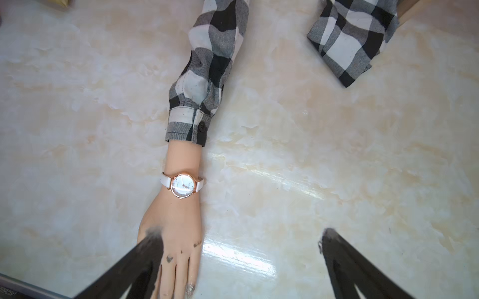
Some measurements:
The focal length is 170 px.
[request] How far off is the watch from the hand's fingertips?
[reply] The gap is 146 millimetres.
